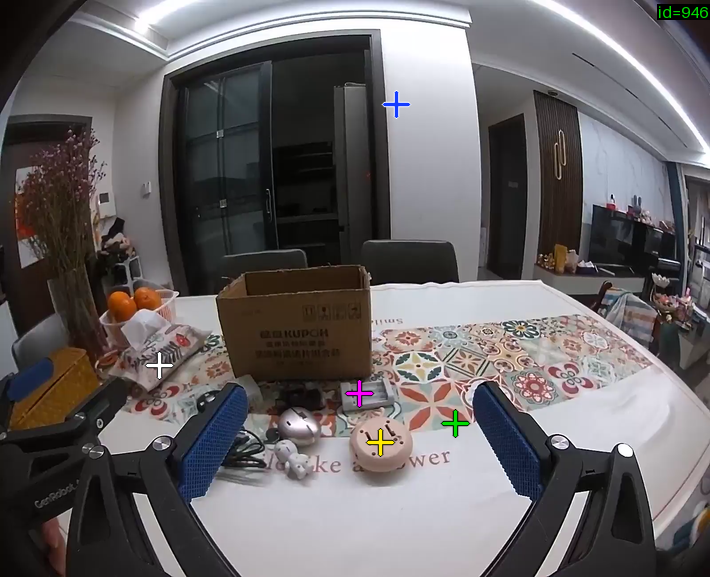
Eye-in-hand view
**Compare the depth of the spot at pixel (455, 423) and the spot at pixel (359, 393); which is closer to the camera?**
spot at pixel (455, 423)

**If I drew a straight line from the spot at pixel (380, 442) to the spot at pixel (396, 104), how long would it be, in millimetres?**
1704

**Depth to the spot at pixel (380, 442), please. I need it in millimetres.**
272

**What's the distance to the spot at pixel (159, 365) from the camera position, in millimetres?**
398

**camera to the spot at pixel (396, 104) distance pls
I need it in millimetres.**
1295

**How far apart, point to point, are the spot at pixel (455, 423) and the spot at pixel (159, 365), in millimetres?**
506

